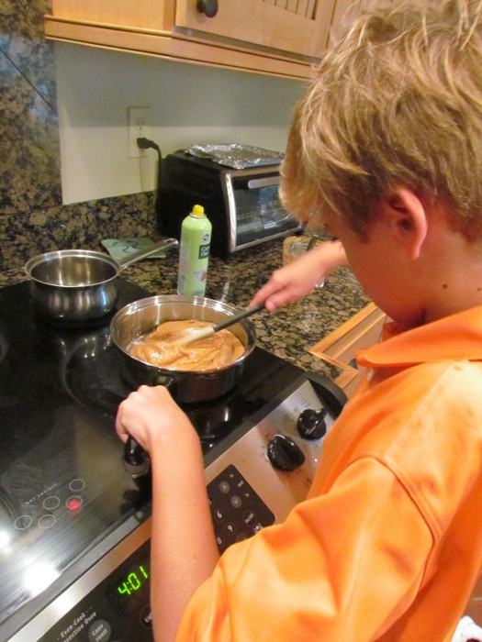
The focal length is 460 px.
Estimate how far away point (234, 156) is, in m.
1.31
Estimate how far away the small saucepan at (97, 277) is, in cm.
90.9
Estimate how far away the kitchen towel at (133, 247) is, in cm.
122.9
